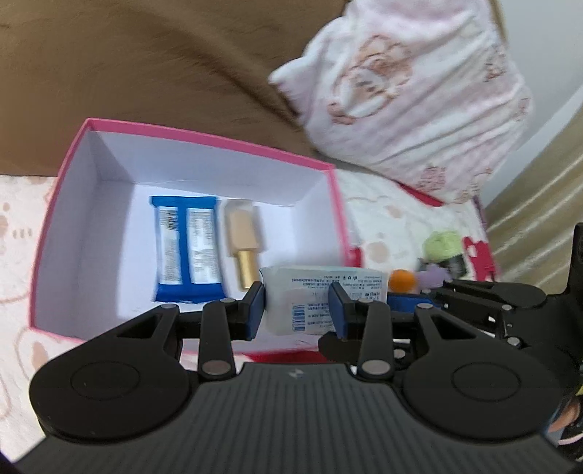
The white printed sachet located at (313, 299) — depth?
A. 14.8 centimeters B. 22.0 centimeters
A
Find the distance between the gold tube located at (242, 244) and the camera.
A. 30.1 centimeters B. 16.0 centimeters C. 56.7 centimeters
A
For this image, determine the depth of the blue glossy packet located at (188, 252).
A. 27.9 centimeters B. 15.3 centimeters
A
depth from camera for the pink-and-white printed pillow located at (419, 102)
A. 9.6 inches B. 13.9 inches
B
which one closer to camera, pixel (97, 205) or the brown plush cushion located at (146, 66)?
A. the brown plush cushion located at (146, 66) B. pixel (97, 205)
A
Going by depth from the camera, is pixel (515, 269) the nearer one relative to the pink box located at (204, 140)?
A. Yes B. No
B
